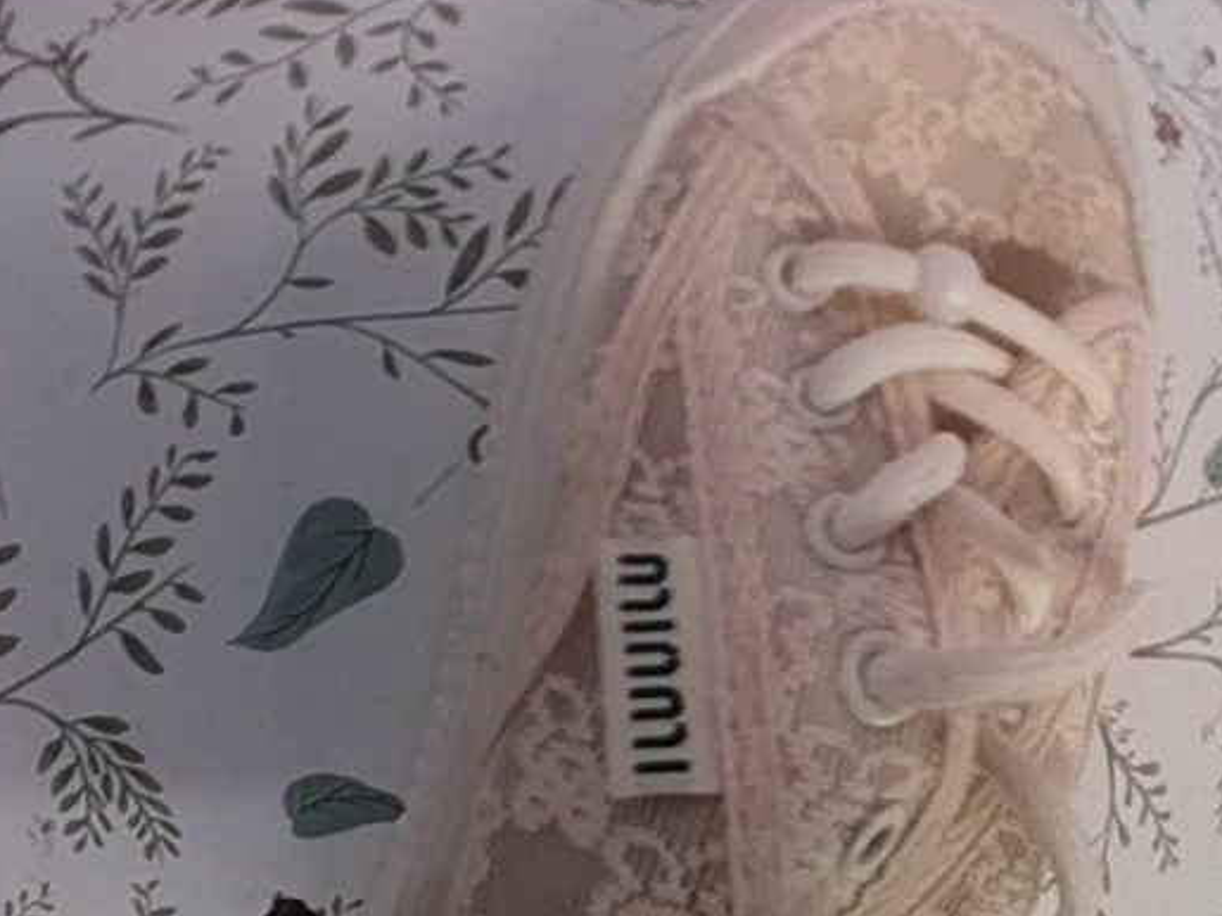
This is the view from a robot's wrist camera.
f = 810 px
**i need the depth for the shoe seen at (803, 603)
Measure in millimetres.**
73

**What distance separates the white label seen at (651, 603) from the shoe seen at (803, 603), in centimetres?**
1.5

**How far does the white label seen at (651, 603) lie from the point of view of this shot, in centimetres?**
7.4

